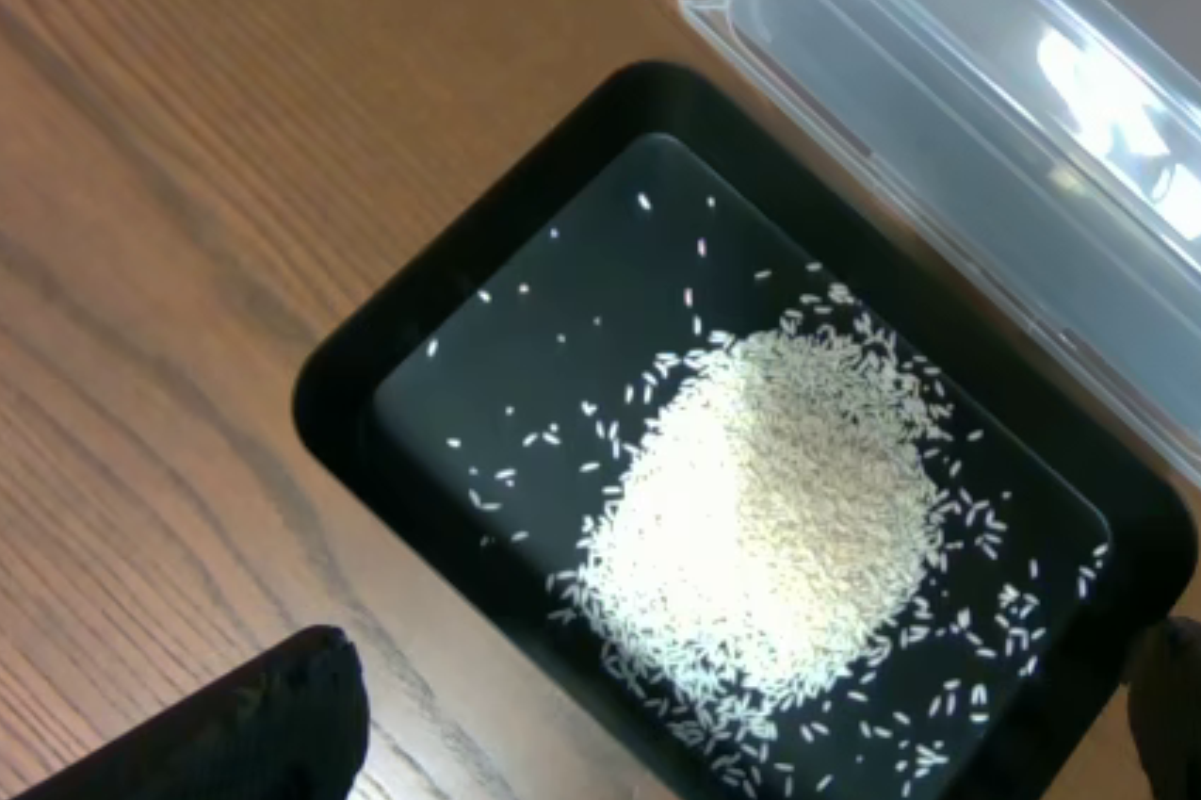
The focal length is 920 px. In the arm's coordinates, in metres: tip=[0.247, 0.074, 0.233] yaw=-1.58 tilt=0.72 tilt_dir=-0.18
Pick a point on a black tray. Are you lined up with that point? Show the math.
Black tray: at (586, 227)
Where the gripper would land, going straight down: (636, 606)
Gap right in the image: about -0.025 m
Gap up in the image: about 0.141 m
Image right, in the arm's axes = (cos(yaw), sin(yaw)) = (cos(-1.58), sin(-1.58)) = (-0.009, -1.000)
Image up, in the arm's axes = (-sin(yaw), cos(yaw)) = (1.000, -0.009)
Move = gap right * image right + gap up * image up = -0.025 * (-0.009, -1.000) + 0.141 * (1.000, -0.009) = (0.141, 0.024) m
New position = tip + move = (0.247, 0.074) + (0.141, 0.024) = (0.388, 0.098) m
Distance to move = sqrt(0.141^2 + 0.024^2) = 0.143 m
Lined up (within 0.02 m)? 0.143 >= 0.02, so no
